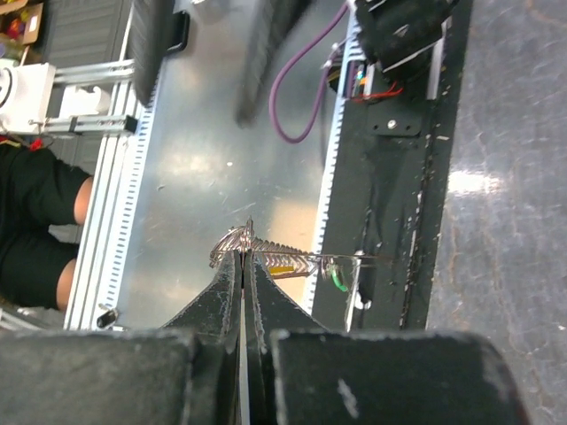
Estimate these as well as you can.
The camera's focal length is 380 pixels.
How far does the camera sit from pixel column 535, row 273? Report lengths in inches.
17 in
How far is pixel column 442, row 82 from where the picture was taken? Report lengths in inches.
20 in
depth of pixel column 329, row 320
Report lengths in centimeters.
51 cm
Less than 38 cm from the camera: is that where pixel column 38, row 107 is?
no
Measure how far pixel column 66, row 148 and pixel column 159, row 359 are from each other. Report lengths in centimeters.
221 cm
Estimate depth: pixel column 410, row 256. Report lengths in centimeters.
49 cm
